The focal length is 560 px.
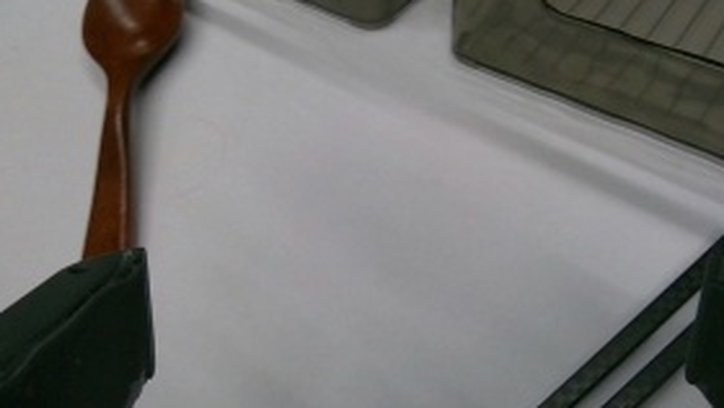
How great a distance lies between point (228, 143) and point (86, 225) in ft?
0.17

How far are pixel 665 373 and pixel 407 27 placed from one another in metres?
0.16

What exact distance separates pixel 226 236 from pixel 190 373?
0.04 meters

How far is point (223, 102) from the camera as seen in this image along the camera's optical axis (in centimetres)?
20.8

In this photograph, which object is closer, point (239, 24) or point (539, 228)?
point (539, 228)

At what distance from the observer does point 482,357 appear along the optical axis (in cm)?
13.9

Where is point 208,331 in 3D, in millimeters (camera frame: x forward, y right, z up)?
(150, -42, -35)

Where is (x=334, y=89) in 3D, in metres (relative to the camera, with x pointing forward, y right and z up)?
(0.207, -0.010, 0.042)

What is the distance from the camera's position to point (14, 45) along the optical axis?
24.5 centimetres

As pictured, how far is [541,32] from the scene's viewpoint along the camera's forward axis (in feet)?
0.59

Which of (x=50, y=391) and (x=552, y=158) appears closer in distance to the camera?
(x=50, y=391)

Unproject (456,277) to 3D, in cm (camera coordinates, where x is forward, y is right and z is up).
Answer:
(15.4, 2.6, -2.0)

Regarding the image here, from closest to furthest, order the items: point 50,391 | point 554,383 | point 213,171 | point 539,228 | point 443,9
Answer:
1. point 50,391
2. point 554,383
3. point 539,228
4. point 213,171
5. point 443,9

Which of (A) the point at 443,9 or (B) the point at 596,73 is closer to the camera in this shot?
(B) the point at 596,73

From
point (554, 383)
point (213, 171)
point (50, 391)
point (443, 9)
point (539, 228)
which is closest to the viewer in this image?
point (50, 391)

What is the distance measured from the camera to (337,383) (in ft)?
0.45

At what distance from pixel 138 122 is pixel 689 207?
0.603 ft

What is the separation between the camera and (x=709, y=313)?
0.08m

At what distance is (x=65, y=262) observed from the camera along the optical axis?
169 millimetres

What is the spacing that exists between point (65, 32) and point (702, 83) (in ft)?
0.80

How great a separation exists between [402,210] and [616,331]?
0.07 metres

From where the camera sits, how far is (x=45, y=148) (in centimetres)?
20.1

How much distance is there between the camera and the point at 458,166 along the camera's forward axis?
17.9 centimetres
